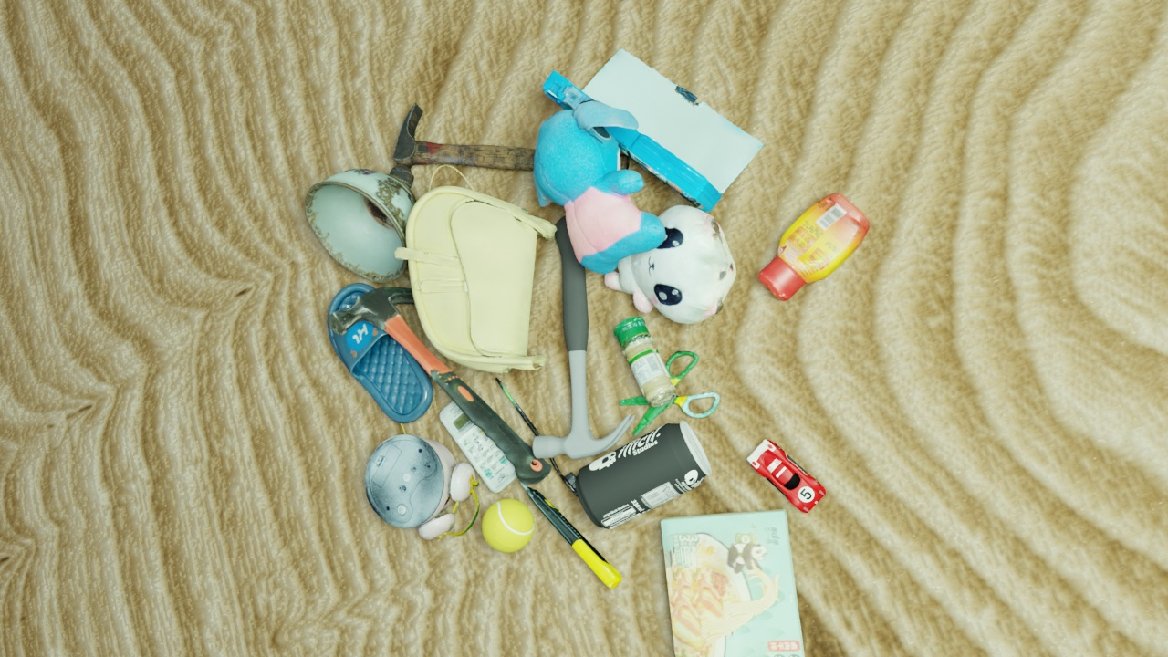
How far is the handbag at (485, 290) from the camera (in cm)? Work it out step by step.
Edges: (476, 190), (476, 369)
Real span across the view ≈ 22.3 cm
Apparent span = 369 − 190 = 179 px
Focal length ≈ 840 px
Depth = focal length × real span / apparent span = 840 × 22.3 / 179 = 104.6 cm
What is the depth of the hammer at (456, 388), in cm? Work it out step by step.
Edges: (345, 308), (550, 470)
Real span across the view ≈ 33.4 cm
Apparent span = √((550 − 345)² + (470 − 308)²) = 261 px
Depth = focal length × real span / apparent span = 840 × 33.4 / 261 = 107.5 cm
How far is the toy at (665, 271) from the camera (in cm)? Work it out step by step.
Edges: (718, 224), (638, 310)
Real span across the view ≈ 14.2 cm
Apparent span = √((718 − 638)² + (310 − 224)²) = 117 px
Depth = focal length × real span / apparent span = 840 × 14.2 / 117 = 101.9 cm
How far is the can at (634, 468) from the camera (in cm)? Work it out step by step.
Edges: (581, 504), (701, 444)
Real span across the view ≈ 15.7 cm
Apparent span = √((701 − 581)² + (504 − 444)²) = 134 px
Depth = focal length × real span / apparent span = 840 × 15.7 / 134 = 98.4 cm
